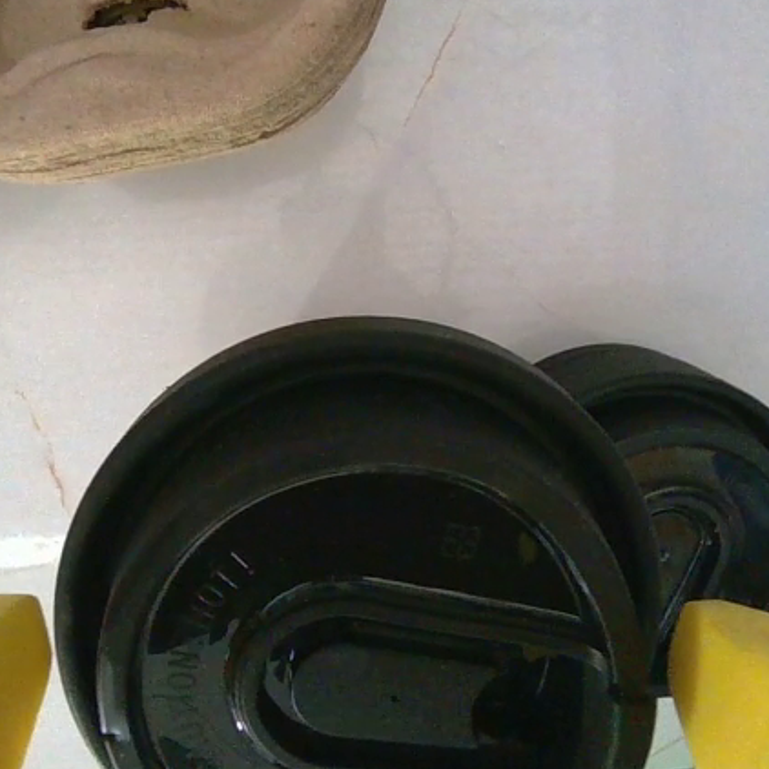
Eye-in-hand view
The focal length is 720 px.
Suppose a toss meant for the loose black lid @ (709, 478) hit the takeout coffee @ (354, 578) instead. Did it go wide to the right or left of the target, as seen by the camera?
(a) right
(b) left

(b) left

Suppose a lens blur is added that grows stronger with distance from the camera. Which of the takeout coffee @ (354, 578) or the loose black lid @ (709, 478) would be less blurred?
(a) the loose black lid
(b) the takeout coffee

(b) the takeout coffee

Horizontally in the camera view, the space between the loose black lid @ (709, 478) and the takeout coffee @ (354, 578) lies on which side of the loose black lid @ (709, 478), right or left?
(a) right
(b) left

(b) left

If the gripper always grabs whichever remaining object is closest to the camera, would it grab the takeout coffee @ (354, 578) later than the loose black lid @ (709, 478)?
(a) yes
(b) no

(b) no

